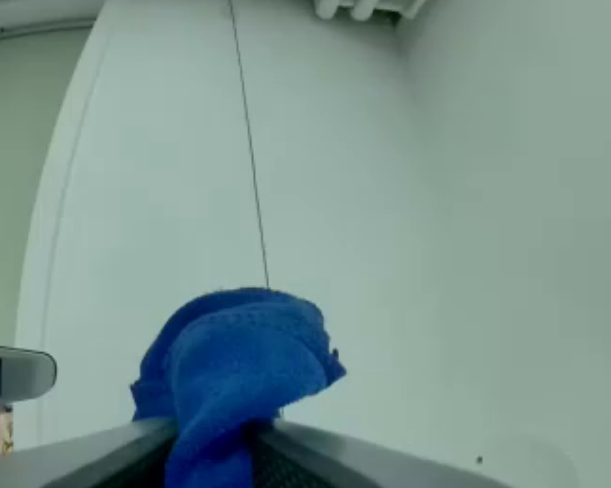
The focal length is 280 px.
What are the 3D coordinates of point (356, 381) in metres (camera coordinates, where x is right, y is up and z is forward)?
(0.195, -0.467, 0.953)

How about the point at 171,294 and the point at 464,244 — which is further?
the point at 464,244

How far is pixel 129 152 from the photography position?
82.3 cm

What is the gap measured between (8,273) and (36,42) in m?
1.291

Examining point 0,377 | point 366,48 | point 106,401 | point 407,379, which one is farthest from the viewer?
point 366,48

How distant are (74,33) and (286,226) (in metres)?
1.535

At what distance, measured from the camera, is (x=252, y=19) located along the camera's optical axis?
3.838 ft

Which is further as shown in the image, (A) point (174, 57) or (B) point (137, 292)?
(A) point (174, 57)

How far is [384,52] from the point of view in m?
1.420

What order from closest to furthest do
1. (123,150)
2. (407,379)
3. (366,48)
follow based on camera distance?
(123,150)
(407,379)
(366,48)

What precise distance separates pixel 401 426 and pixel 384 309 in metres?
0.460

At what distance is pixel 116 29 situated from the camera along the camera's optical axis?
0.920 metres

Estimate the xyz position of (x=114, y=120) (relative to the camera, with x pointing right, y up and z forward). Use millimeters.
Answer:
(-645, 469, 828)

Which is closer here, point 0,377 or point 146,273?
point 0,377

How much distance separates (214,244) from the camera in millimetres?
863

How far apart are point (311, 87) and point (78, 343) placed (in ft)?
4.245

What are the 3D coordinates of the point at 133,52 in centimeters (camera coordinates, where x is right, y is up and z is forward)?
(-63.9, 82.2, 92.1)

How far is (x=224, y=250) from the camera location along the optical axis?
87.0cm

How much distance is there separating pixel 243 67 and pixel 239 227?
69.7 centimetres

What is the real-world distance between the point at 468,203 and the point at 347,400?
2.766 ft

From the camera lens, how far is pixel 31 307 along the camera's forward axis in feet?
1.929

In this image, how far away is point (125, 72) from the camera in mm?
887

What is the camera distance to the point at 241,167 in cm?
96.0
